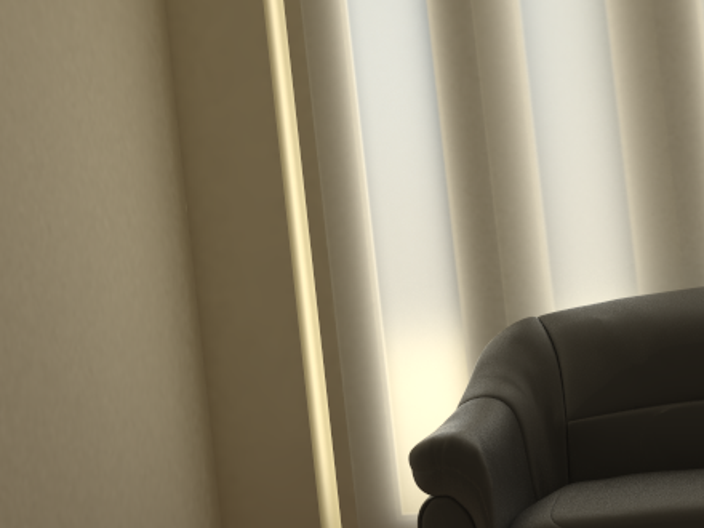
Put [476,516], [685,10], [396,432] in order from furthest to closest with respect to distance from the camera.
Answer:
[396,432], [685,10], [476,516]

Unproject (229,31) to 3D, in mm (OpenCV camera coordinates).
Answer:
(-407, -775, 4696)

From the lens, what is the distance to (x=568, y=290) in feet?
14.5

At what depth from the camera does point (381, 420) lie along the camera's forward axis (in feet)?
15.1

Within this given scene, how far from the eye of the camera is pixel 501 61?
4.43m

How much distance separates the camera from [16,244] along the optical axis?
3646 millimetres

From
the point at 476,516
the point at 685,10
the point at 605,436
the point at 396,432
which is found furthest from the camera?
the point at 396,432

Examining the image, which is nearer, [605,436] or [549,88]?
[605,436]

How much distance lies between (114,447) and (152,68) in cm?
128

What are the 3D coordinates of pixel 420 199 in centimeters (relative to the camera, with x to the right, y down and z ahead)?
(22, -21, 453)

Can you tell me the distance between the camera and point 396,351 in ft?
15.0

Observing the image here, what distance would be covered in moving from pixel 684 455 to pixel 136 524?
1574 mm

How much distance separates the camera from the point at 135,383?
13.9ft

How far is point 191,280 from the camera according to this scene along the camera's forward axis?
4739 mm

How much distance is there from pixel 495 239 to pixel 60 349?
1.43m

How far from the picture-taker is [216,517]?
4744mm

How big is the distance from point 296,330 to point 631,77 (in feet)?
4.41

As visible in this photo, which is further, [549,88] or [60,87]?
[549,88]

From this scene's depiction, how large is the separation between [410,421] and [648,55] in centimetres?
137

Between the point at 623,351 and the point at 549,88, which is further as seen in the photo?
the point at 549,88

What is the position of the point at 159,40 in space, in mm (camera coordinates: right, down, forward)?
(-640, -741, 4680)

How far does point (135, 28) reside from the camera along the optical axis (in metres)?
4.50

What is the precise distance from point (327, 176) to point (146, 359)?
0.84 m
